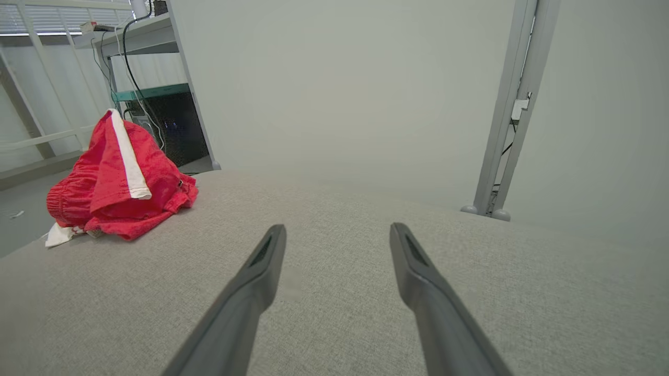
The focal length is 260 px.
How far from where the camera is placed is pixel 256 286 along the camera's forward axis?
0.249ft

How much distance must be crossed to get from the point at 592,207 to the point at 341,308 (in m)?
0.582

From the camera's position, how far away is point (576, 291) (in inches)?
9.03

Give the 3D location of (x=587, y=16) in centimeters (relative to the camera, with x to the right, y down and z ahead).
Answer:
(40.9, -27.4, 39.1)

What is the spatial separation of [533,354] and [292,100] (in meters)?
0.713

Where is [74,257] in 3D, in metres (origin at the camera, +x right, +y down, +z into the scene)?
(-0.339, 0.093, 0.326)

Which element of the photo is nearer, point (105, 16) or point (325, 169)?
point (325, 169)

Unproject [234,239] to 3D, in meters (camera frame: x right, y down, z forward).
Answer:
(-0.123, 0.066, 0.323)

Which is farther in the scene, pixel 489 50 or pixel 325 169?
pixel 325 169

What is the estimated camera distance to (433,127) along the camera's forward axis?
581mm

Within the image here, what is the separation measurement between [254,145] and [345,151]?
1.156 ft

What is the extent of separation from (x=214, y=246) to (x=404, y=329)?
233mm

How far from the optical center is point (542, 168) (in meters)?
0.516

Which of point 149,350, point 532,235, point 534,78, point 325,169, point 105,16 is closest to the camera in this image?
point 149,350

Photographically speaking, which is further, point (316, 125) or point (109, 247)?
point (316, 125)

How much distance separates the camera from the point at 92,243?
35.1cm

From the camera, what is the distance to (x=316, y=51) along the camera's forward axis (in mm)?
636

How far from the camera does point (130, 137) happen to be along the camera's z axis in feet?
1.268

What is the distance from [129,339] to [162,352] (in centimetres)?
3.9

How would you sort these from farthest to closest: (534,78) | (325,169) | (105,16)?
(105,16)
(325,169)
(534,78)

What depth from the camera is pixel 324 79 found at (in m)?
0.659

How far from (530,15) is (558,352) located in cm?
50.5

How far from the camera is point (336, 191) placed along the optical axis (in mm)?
451
